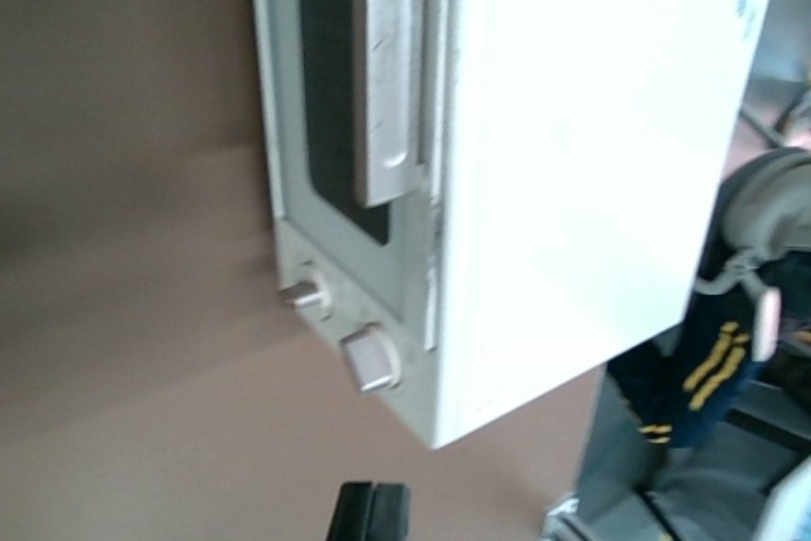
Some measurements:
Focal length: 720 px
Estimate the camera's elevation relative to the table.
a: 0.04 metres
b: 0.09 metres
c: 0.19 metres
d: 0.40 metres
d: 0.40 metres
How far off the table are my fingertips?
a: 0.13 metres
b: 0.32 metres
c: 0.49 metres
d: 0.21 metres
b: 0.32 metres
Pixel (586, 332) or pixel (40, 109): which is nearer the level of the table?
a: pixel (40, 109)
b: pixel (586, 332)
a: pixel (40, 109)
